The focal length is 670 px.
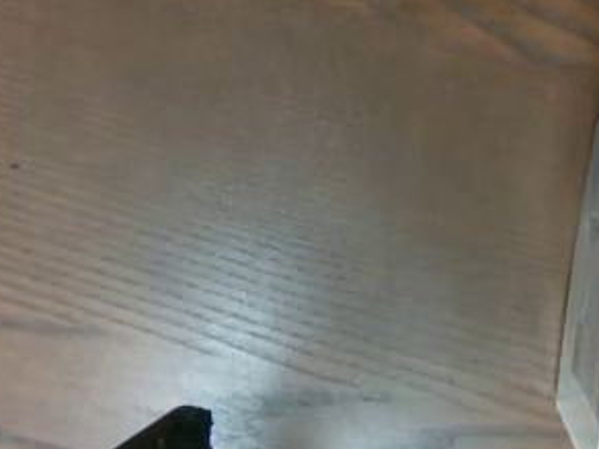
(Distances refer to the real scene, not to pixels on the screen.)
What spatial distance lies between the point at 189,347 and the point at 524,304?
6.67 inches

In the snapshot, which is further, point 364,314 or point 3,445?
point 3,445

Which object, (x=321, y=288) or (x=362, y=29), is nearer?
(x=362, y=29)

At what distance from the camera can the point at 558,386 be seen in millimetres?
339

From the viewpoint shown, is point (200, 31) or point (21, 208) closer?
point (200, 31)

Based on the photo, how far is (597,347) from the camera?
296 millimetres

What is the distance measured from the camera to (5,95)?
1.084 feet

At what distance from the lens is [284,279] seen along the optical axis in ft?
1.11

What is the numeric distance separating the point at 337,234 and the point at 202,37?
111mm

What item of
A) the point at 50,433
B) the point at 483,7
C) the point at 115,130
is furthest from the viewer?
the point at 50,433

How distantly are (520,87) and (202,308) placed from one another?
0.622 feet

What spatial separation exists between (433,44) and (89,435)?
25.8cm

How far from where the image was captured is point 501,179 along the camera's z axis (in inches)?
12.54

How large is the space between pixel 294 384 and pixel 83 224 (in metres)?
0.13

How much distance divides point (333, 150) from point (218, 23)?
0.08 meters

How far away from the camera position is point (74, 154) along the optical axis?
33.4 centimetres

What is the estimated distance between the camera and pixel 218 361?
0.35 m

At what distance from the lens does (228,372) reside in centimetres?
35.0

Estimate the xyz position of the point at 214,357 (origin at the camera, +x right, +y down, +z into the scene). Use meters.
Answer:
(-0.040, 0.066, 0.349)

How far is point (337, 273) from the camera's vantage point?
0.34 m

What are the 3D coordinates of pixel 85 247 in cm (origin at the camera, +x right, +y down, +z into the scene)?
(-9.9, 1.0, 34.3)

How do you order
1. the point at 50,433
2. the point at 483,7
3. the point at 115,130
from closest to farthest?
the point at 483,7
the point at 115,130
the point at 50,433

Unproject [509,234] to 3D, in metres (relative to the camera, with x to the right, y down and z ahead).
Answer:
(0.106, 0.005, 0.324)
